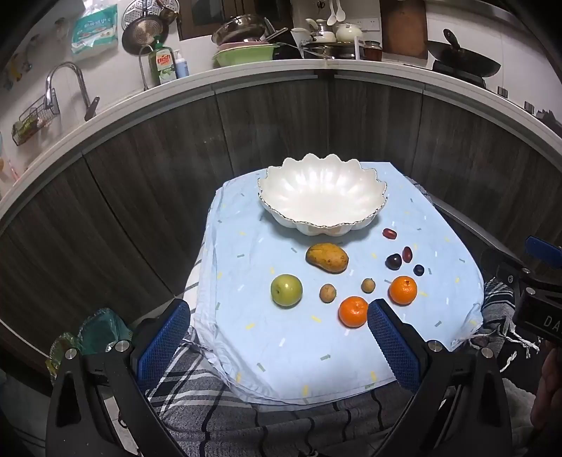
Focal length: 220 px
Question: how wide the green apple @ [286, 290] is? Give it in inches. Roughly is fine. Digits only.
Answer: 2

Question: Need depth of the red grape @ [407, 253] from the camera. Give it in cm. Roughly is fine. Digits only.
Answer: 35

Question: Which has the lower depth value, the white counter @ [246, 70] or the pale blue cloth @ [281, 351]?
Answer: pale blue cloth

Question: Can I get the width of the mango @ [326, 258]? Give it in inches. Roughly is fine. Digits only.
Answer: 2

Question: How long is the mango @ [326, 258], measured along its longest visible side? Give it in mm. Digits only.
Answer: 74

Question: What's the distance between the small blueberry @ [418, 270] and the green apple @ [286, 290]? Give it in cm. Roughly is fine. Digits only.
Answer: 24

